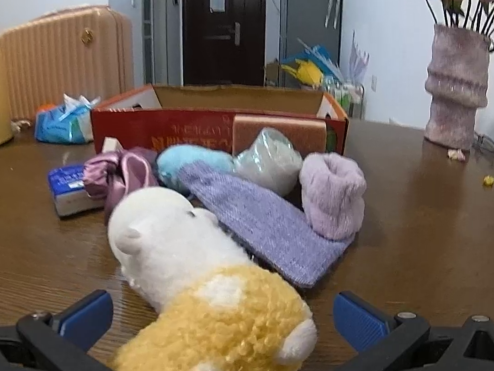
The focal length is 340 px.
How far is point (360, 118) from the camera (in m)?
2.002
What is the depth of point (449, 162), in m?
0.469
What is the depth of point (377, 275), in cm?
23.3
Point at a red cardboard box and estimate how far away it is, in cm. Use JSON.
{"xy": [156, 117], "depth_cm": 39.8}
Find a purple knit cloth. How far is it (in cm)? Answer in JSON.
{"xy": [270, 226], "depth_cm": 23.6}
